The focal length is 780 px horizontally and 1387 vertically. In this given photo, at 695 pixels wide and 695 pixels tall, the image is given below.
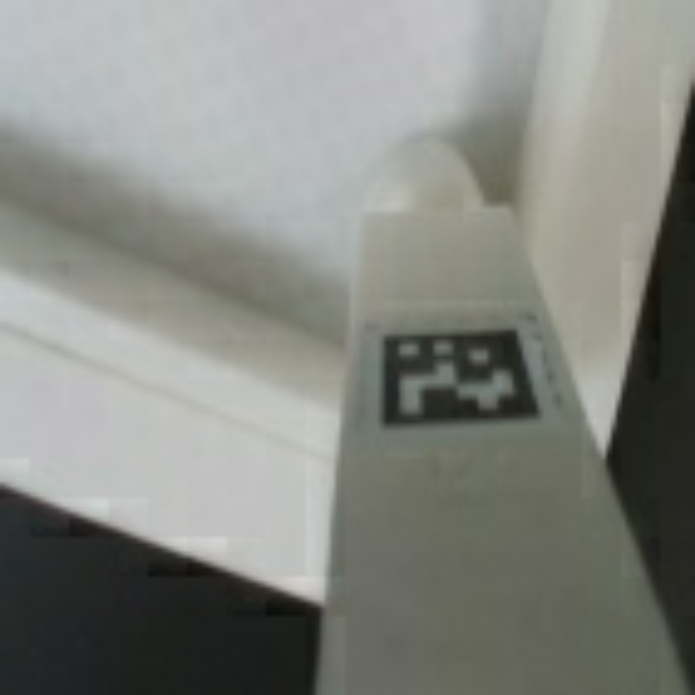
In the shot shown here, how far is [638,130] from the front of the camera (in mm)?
162

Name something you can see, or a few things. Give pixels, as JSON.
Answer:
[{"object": "black-and-white tag", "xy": [460, 377]}]

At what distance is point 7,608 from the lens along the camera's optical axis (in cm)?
21.6

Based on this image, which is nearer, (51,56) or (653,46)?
(653,46)

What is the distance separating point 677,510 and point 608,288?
62 mm

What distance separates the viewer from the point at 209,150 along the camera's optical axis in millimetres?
191

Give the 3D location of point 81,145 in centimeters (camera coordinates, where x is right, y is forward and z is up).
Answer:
(-6.2, 19.2, 2.7)

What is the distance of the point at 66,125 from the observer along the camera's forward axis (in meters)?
0.191

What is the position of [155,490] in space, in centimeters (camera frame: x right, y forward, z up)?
(-4.2, 17.9, -1.8)

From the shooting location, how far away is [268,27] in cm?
18.5

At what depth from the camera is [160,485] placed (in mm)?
179

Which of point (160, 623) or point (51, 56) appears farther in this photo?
point (160, 623)

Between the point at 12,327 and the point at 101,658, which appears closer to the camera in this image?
the point at 12,327

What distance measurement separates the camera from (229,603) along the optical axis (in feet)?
0.707

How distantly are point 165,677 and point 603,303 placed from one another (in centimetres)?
13.1

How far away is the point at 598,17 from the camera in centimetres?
15.8

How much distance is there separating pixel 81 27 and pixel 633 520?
0.515 ft

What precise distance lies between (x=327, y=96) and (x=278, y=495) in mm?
55
